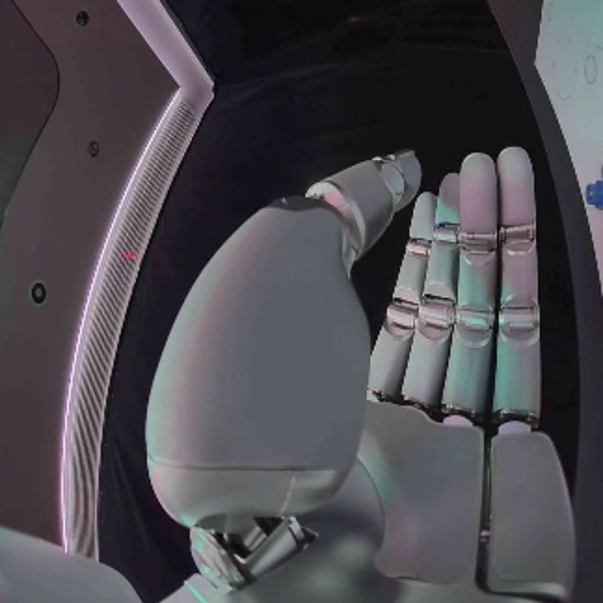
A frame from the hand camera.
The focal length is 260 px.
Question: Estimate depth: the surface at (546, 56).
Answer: Approx. 15.2 cm

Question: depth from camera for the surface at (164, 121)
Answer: Approx. 126.5 cm

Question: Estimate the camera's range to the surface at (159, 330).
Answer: Approx. 108.7 cm

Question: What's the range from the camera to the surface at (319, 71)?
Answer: Approx. 101.2 cm

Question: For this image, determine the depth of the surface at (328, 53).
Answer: Approx. 101.0 cm

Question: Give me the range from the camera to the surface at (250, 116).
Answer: Approx. 116.6 cm

